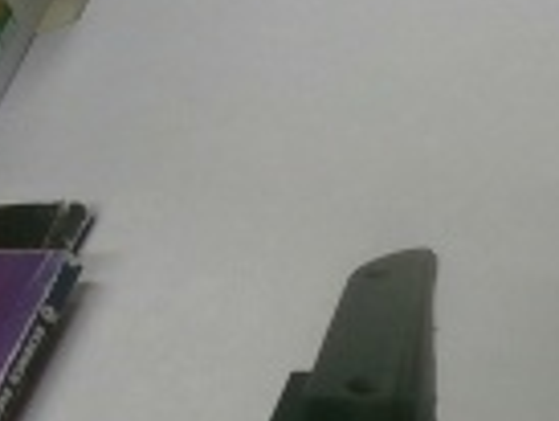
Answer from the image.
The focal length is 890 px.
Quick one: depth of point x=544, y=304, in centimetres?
approximately 16.4 centimetres
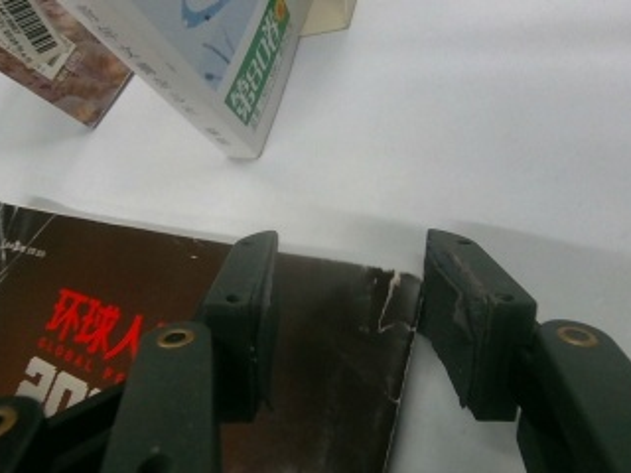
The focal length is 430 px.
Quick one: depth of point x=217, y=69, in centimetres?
approximately 12.6 centimetres
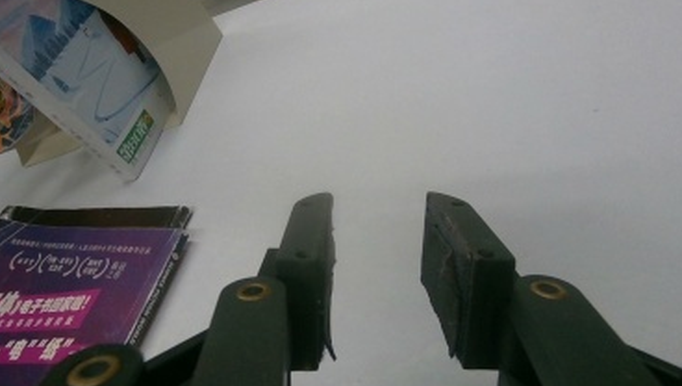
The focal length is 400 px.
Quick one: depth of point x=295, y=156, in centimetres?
approximately 25.3 centimetres
